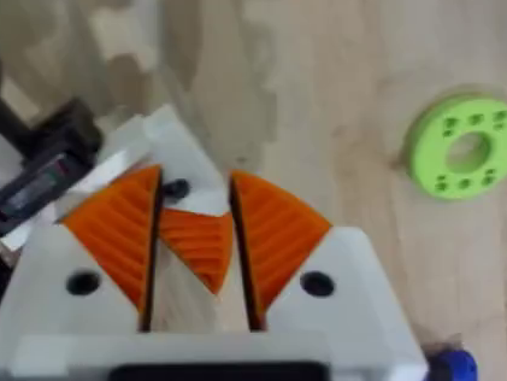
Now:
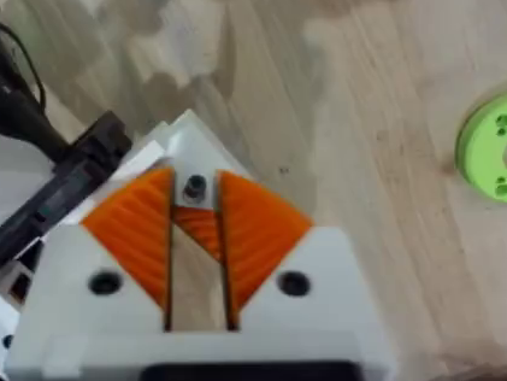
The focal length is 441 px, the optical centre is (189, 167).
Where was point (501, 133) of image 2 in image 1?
[446, 134]
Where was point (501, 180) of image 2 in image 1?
[441, 178]
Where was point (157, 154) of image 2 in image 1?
[140, 151]
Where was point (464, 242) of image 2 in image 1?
[402, 234]
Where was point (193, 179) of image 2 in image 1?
[177, 177]
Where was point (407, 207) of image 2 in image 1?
[355, 200]
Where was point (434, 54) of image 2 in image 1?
[394, 55]
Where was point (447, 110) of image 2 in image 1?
[400, 109]
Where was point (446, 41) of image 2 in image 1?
[407, 43]
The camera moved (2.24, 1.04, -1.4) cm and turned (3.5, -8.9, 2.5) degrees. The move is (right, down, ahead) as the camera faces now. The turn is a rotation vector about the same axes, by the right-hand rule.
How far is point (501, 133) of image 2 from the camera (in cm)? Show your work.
Match in image 1: (446, 134)
Lens distortion: small
With the camera's turn undone = (446, 134) rotated by (-3.5, 8.9, -2.5) degrees = (545, 145)
Shift in x = 545 - 501 = 44 px
Pixels from centre = 545 - 189 = 356 px
Depth = (focal length * move right - pixels from centre * move ahead) / shift = (441 * 2.24 - 356 * (-1.4)) / 44 = (987.84 - (-498.4)) / 44 = 1486.24 / 44 = 33.8 cm
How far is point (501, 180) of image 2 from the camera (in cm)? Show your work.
Match in image 1: (441, 178)
Lens distortion: small
With the camera's turn undone = (441, 178) rotated by (-3.5, 8.9, -2.5) degrees = (543, 194)
Shift in x = 543 - 501 = 42 px
Pixels from centre = 543 - 189 = 354 px
Depth = (focal length * move right - pixels from centre * move ahead) / shift = (441 * 2.24 - 354 * (-1.4)) / 42 = (987.84 - (-495.6)) / 42 = 1483.44 / 42 = 35.3 cm
